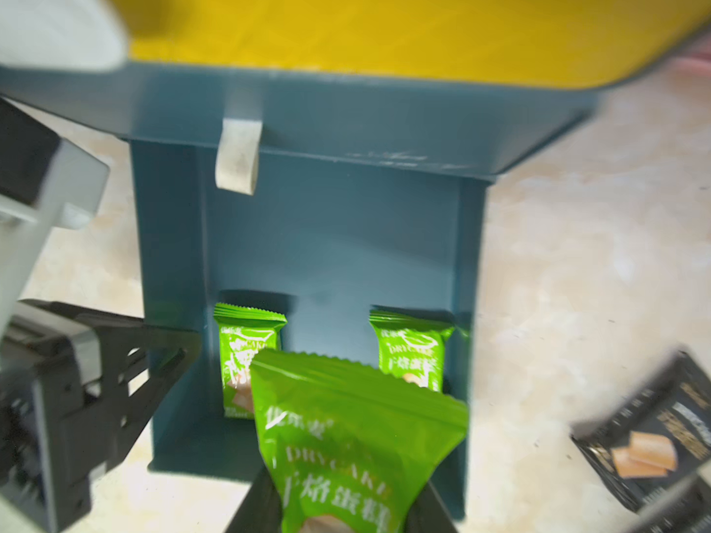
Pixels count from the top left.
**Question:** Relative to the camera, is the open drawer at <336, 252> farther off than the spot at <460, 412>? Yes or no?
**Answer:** yes

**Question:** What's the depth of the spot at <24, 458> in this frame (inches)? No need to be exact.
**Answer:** ~5 inches

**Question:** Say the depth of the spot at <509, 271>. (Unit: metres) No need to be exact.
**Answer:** ~0.21 metres

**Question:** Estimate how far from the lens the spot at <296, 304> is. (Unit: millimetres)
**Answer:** ~227 millimetres

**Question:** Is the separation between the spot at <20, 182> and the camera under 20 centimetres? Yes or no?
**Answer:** yes

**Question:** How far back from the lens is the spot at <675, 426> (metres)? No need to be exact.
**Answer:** ~0.20 metres

